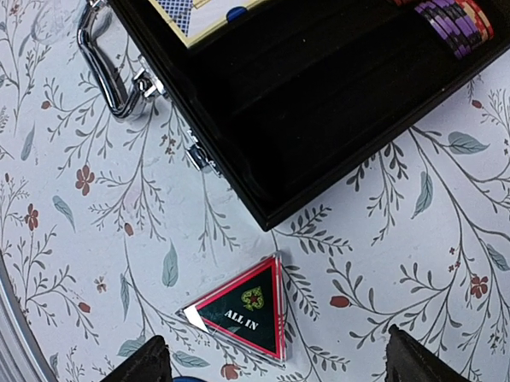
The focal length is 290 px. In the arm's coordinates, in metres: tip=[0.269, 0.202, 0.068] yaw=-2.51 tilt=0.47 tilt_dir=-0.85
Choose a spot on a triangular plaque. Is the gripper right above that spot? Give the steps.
Triangular plaque: at (242, 311)
Where the gripper would land: (282, 302)
Offset right in the picture ≈ -0.023 m
Offset up in the picture ≈ -0.006 m
Picture right, in the arm's axes = (cos(yaw), sin(yaw)) = (cos(-2.51), sin(-2.51)) = (-0.807, -0.590)
Picture up, in the arm's axes = (-sin(yaw), cos(yaw)) = (0.590, -0.807)
Move = offset right * picture right + offset up * picture up = -0.023 * (-0.807, -0.590) + (-0.006) * (0.590, -0.807) = (0.015, 0.018) m
New position = tip + move = (0.269, 0.202) + (0.015, 0.018) = (0.284, 0.220) m
Distance to move = sqrt(0.015^2 + 0.018^2) = 0.023 m
Lined up (within 0.02 m)? 0.023 >= 0.02, so no
